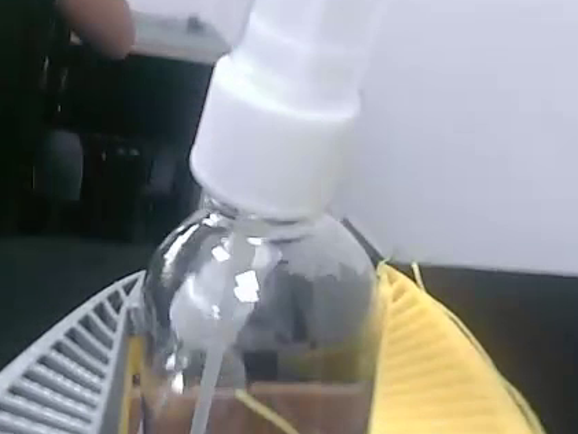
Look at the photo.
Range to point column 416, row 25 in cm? Estimated at 125.5 cm.
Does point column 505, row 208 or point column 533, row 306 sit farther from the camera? Point column 505, row 208 is further.
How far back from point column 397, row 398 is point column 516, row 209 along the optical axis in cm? Roughly 89.5 cm farther from the camera.
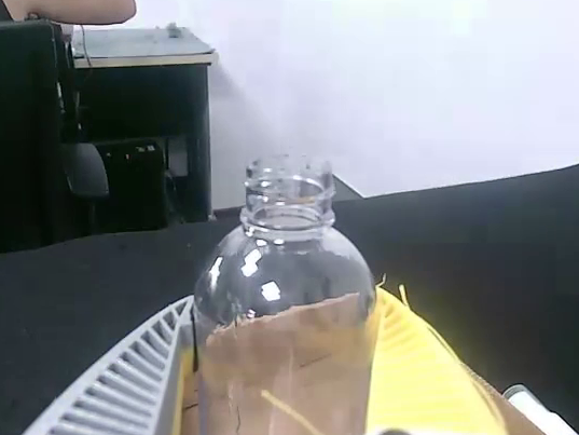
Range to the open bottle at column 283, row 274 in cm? Estimated at 10.7 cm.
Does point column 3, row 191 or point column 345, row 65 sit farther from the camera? Point column 345, row 65 is further.
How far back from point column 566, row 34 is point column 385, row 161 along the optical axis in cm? Roughly 48.9 cm farther from the camera.
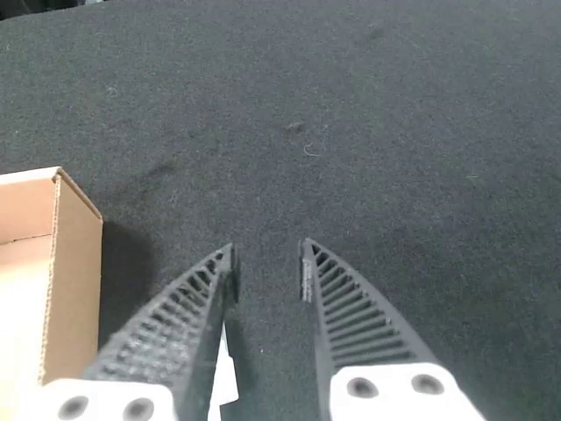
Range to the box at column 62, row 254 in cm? Estimated at 16.3 cm.
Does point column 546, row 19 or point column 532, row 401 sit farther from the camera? Point column 546, row 19 is further.
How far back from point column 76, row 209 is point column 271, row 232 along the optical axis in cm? Roughly 3.0 cm farther from the camera.
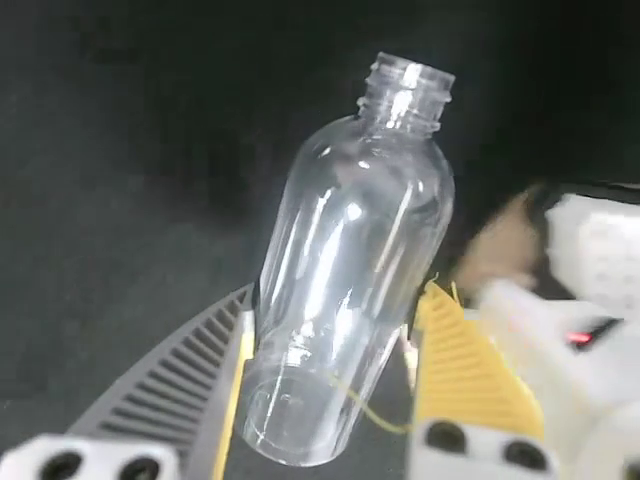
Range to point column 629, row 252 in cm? Estimated at 14.6 cm.
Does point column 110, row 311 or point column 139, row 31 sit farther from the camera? Point column 110, row 311 is further.
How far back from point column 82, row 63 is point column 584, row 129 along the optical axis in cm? Roughly 2.4 cm farther from the camera.
